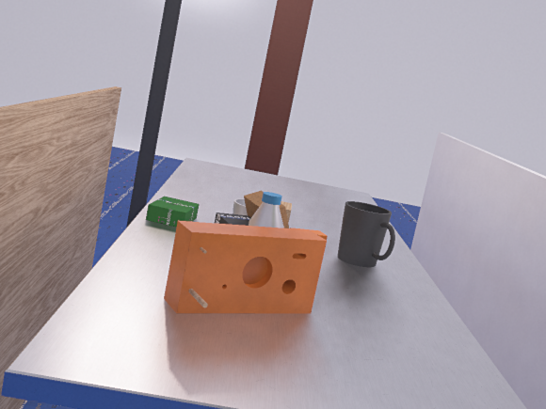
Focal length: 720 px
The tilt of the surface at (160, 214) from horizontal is 90 deg.
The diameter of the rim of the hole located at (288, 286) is 2 centimetres.
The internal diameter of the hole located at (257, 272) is 5 centimetres.
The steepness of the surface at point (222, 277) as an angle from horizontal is 90 deg.
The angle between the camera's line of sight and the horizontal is 11 deg.
